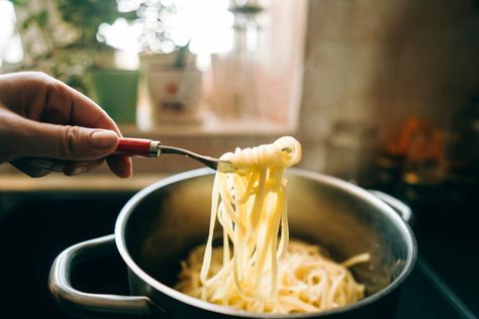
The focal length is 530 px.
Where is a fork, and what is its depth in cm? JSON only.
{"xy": [160, 148], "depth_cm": 36.4}
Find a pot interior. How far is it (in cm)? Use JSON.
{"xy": [308, 222], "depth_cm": 49.5}
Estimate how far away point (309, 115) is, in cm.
64.6
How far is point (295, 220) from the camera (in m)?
0.500
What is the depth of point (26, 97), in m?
0.392
